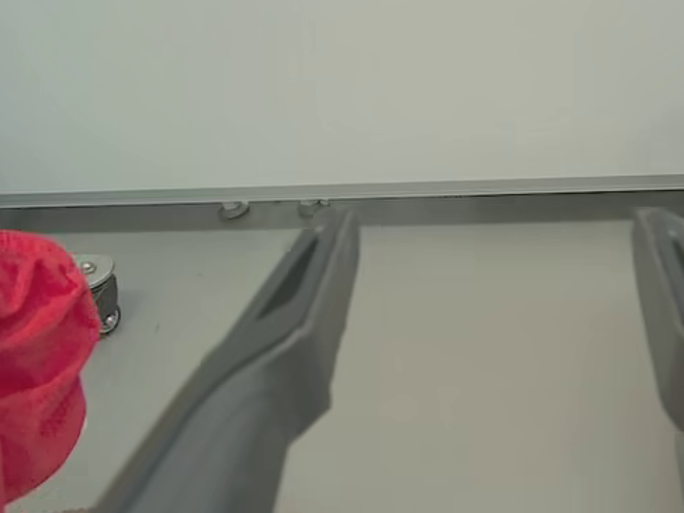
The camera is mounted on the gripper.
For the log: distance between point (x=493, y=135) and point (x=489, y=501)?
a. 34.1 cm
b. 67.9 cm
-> a.
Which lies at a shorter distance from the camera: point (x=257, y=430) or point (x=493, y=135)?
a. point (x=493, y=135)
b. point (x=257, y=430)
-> b.
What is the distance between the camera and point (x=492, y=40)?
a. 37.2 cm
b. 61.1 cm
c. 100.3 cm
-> b.
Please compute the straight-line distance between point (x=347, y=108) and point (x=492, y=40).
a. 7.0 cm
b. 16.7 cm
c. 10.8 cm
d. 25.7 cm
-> b.
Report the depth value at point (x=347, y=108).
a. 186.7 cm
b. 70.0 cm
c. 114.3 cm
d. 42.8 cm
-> b.
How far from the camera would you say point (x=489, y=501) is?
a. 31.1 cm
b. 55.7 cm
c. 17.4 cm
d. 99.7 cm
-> b.
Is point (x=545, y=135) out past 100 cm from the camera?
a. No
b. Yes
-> a.
